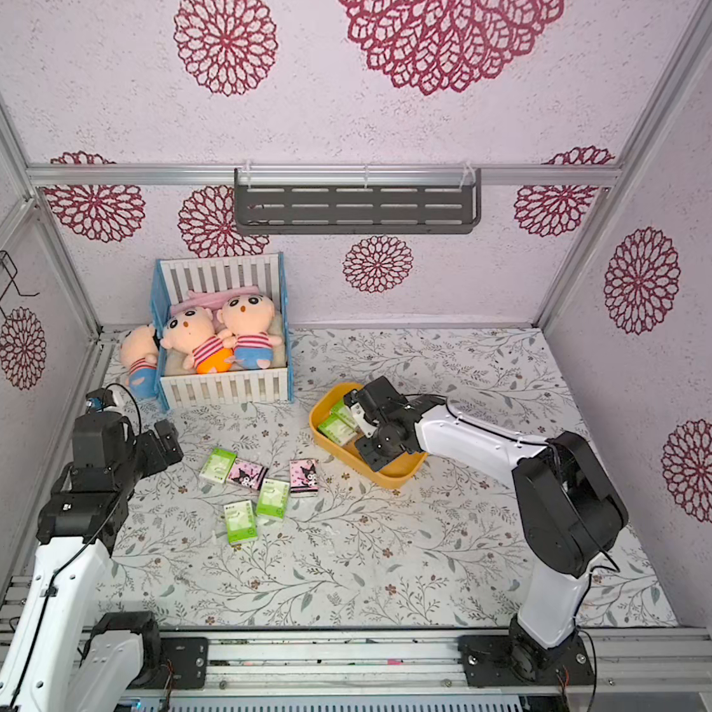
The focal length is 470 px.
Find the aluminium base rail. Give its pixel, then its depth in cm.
(245, 664), 76.8 cm
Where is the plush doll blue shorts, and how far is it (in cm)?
(247, 320), 104.9 cm
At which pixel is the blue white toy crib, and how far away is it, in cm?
(220, 322), 107.0 cm
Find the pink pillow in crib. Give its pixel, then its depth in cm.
(212, 299), 115.2 cm
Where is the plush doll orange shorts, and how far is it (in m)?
(194, 334), 1.037 m
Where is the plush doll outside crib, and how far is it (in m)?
(138, 344), 1.086 m
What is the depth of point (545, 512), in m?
0.49
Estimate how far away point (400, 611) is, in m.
0.81
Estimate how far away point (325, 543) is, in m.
0.89
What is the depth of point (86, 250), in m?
1.10
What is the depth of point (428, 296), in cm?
123.2
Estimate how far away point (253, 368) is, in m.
1.04
